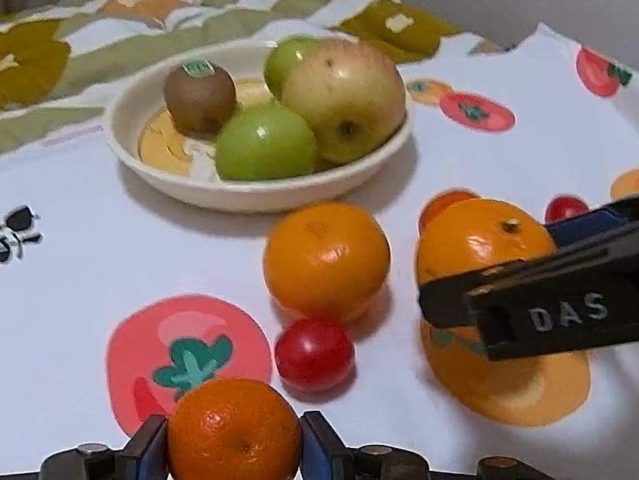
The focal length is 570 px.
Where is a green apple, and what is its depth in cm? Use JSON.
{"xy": [267, 139], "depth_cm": 28.7}
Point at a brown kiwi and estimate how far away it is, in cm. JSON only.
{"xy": [199, 91], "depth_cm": 35.3}
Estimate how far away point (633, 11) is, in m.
0.68
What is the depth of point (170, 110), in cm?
36.2
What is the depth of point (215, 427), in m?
0.13
